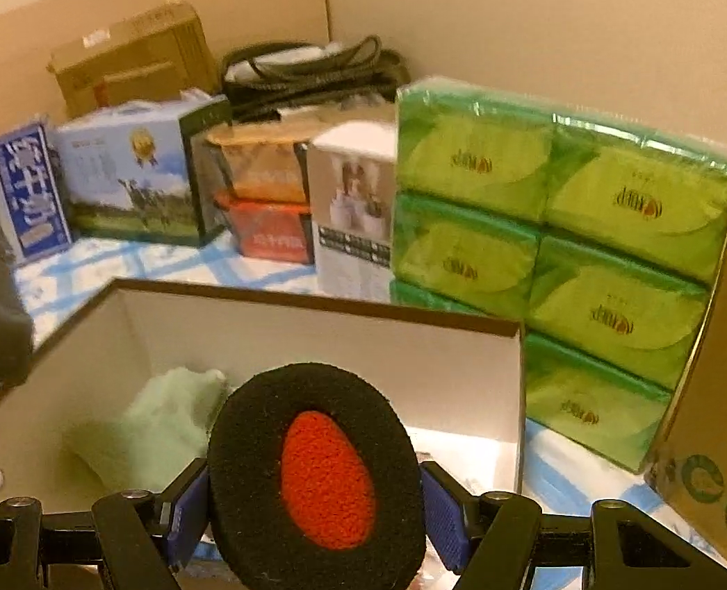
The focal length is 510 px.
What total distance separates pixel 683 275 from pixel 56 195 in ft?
2.782

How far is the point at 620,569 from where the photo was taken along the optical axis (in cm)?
6.3

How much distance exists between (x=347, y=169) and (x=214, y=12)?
127.6cm

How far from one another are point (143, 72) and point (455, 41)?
0.750 meters

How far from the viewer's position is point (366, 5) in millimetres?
1412

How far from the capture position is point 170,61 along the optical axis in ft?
3.829

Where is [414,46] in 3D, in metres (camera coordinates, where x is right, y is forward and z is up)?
(0.149, 1.294, 0.675)

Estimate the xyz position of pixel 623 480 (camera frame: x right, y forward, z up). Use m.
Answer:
(0.207, 0.352, -0.139)

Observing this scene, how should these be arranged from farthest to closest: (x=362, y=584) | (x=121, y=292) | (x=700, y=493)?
(x=121, y=292)
(x=700, y=493)
(x=362, y=584)

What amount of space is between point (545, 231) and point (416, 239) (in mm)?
117

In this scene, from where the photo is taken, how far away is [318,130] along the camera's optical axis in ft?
2.018

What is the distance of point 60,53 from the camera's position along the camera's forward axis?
113.0 cm

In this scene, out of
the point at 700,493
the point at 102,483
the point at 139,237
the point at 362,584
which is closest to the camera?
the point at 362,584

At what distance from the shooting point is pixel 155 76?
110.0 cm

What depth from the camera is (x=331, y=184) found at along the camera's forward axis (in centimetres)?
52.4

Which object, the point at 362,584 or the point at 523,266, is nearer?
the point at 362,584

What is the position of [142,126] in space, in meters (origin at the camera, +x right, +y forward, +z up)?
(-0.305, 0.663, 0.245)

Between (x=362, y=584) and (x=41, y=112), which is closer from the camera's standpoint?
(x=362, y=584)

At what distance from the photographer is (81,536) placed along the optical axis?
0.076 metres

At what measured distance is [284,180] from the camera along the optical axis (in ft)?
2.039

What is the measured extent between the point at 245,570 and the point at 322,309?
28.0cm

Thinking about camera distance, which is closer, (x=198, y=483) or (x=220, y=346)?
(x=198, y=483)

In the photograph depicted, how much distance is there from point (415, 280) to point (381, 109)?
0.816 m
